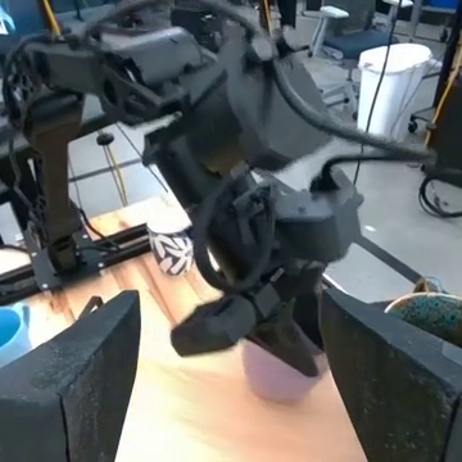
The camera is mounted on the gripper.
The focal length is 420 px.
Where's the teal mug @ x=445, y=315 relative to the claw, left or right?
Right.
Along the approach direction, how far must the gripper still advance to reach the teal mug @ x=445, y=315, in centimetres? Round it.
~21 centimetres.
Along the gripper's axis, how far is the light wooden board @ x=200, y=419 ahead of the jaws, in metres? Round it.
~0.22 metres.
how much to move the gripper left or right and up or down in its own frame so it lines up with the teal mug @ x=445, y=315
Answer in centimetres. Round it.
Right: 21 centimetres, then down: 14 centimetres.
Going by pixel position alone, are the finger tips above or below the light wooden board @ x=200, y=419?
Above.
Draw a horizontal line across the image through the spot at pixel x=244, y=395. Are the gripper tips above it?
Yes.
